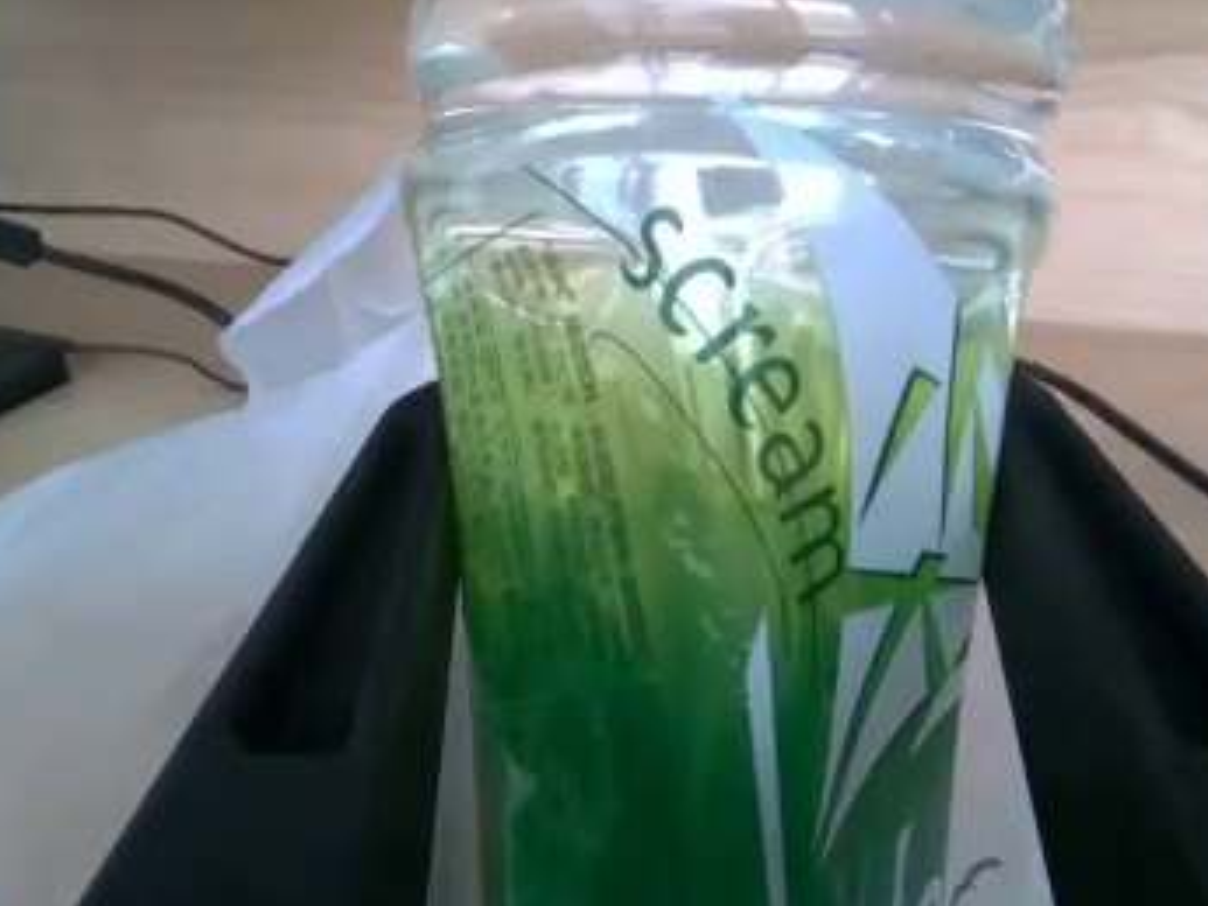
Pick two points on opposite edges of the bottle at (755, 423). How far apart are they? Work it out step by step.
Real size ≈ 5.1 cm
Endpoints: (449, 423), (996, 423)
Size in pixels = 996 − 449 = 547 px
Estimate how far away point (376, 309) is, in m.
0.205
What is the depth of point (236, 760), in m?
0.081
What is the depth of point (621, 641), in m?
0.101
